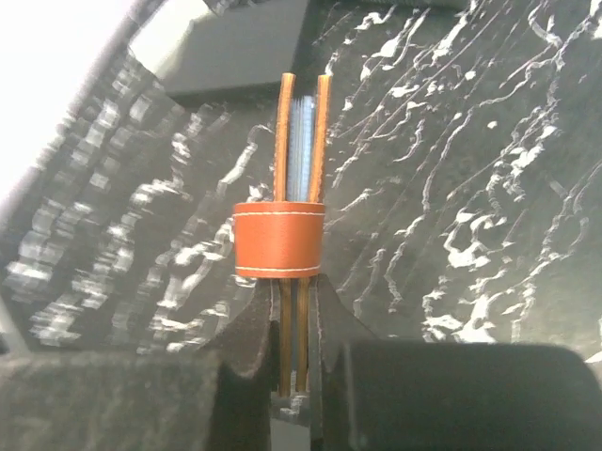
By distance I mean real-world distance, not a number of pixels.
The distance of the spot at (556, 187) from the spot at (231, 281) is about 26.1 cm.
The spot at (188, 271) and the spot at (45, 143) are 36.3 cm apart.
The spot at (377, 146) has a depth from the camera of 33.8 cm.
In this image, the spot at (44, 100) is behind the spot at (92, 308) by roughly 18.4 cm.
From where the picture was taken, the spot at (45, 143) is about 58.4 cm away.
From the look of it, the spot at (556, 187) is 26.8 cm from the camera.
The straight-line distance between the spot at (92, 308) and the spot at (44, 100) is 37.4 cm.
